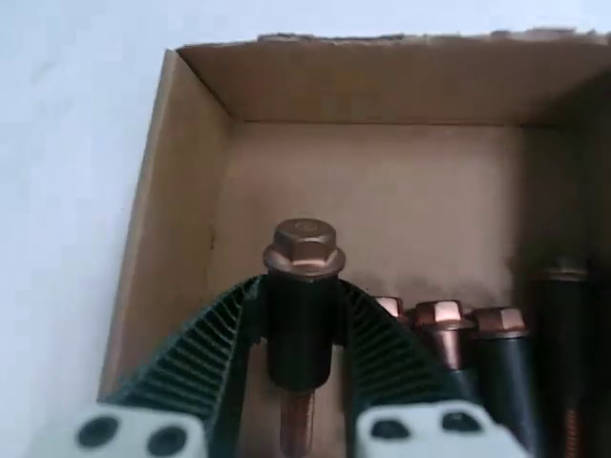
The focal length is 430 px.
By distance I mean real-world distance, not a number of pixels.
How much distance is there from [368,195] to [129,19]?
181 mm

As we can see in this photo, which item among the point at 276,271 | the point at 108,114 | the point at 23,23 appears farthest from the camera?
the point at 23,23

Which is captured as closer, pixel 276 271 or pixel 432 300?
pixel 276 271

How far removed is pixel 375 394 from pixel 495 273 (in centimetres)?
10.8

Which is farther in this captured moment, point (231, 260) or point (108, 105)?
point (108, 105)

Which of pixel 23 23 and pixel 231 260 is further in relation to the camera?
pixel 23 23

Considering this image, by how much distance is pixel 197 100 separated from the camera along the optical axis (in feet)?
0.589

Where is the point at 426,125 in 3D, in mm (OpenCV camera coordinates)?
(51, -48, 198)

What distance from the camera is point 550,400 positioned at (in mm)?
149

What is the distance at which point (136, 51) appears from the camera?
245 mm

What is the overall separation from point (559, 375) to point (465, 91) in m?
0.111

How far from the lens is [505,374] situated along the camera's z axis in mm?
149

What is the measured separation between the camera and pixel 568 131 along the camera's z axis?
0.608 feet

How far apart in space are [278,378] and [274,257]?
0.039 m

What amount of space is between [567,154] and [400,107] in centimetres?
7.3

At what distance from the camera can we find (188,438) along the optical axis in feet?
0.236

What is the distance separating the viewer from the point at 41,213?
0.224 metres

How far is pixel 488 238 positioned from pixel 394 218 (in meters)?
0.039

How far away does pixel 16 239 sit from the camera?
0.730 ft

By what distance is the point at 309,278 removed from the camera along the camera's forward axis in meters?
0.117

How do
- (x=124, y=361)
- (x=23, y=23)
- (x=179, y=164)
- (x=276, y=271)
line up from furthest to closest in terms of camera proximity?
(x=23, y=23)
(x=179, y=164)
(x=124, y=361)
(x=276, y=271)

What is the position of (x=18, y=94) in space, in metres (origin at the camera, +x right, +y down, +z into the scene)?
(-0.174, -0.079, 0.252)

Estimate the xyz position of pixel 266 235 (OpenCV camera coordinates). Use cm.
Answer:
(-2.2, 0.3, 19.6)
